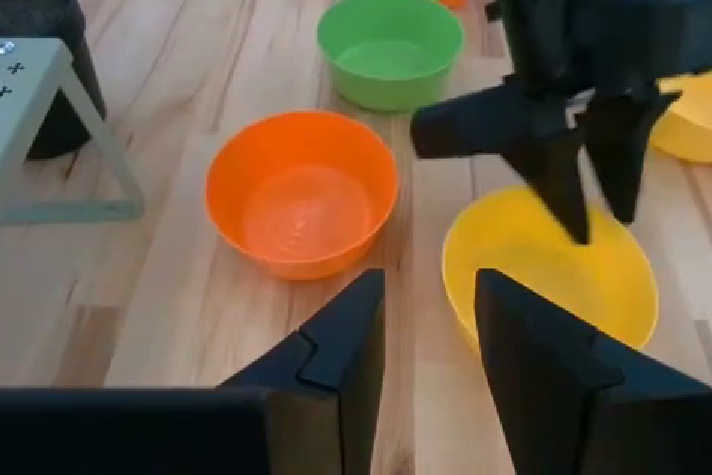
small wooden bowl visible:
False.
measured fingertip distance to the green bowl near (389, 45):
0.38 m.
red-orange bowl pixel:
(299, 191)
